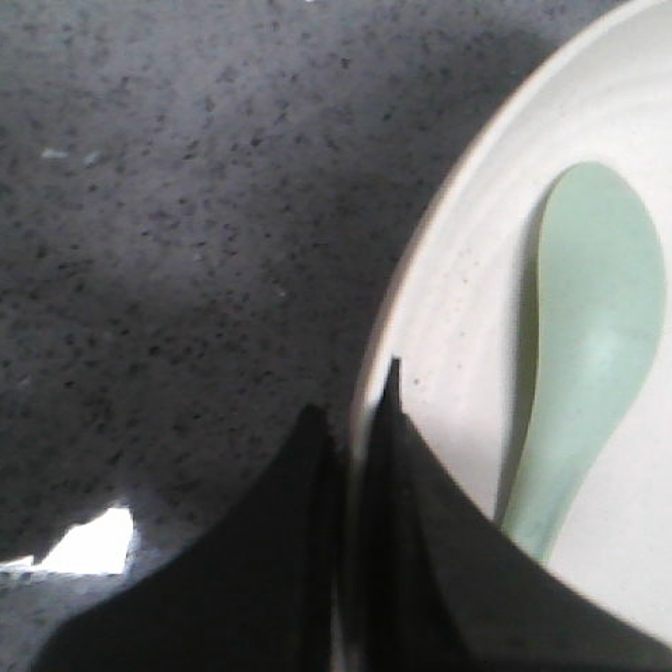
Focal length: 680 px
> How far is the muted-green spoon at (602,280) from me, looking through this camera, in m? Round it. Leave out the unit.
0.18
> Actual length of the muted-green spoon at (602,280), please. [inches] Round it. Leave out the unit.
3
